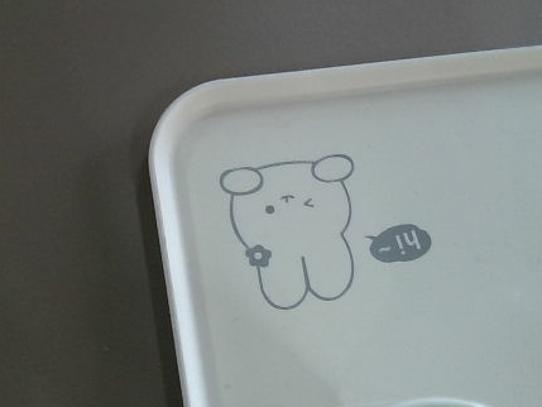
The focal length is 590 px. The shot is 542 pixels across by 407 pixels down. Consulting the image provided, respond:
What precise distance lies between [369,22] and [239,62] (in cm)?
6.6

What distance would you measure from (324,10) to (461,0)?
0.07 metres

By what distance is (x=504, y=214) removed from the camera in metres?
0.27

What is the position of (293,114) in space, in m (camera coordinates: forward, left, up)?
(0.262, -0.010, 0.039)

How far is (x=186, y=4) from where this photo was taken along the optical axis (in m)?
0.26

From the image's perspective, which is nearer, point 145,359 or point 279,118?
point 145,359

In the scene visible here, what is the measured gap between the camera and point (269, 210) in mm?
251

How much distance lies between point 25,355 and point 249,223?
0.10 metres

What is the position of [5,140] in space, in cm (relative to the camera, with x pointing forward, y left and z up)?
(23.6, 10.8, 2.6)

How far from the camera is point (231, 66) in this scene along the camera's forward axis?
262 mm

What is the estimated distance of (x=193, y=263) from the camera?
0.784 feet

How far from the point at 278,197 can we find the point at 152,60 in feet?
0.27

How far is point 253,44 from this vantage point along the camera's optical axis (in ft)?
0.87

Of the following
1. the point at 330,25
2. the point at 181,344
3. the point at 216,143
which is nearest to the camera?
the point at 181,344

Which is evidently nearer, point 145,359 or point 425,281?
point 145,359

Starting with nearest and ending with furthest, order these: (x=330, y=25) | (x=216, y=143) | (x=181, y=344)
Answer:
(x=181, y=344) → (x=216, y=143) → (x=330, y=25)

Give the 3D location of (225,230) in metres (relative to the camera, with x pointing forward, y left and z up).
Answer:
(0.245, 0.019, -0.011)

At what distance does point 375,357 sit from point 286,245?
6.0cm

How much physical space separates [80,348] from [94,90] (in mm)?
107

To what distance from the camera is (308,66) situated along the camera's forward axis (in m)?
0.27

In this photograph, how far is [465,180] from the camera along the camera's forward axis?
273 millimetres

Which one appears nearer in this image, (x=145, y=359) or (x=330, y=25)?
(x=145, y=359)

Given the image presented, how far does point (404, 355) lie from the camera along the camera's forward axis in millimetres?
251
